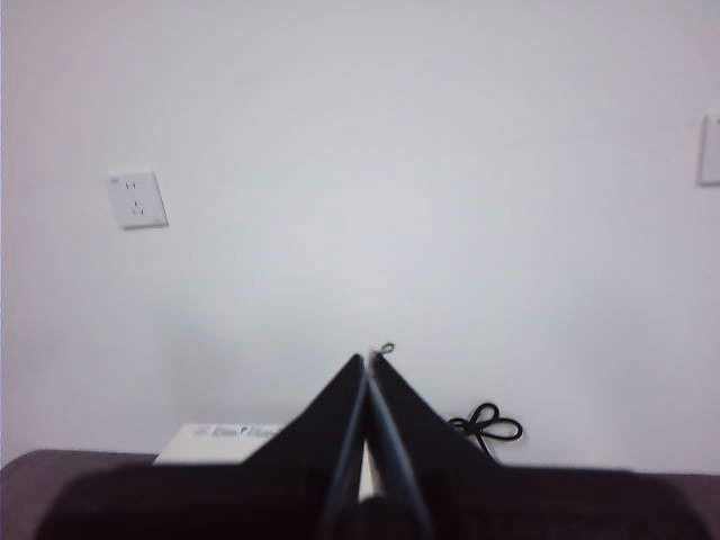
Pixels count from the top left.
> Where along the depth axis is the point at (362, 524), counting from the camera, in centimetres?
Looks like 8.7 cm.
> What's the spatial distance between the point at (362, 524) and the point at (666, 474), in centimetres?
I get 93.3 cm.
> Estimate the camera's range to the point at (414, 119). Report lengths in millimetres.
That's 701 mm.
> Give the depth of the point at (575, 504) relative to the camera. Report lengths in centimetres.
5.4 cm, roughly.
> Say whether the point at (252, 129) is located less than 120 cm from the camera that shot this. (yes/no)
Yes
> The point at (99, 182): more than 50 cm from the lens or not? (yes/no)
Yes
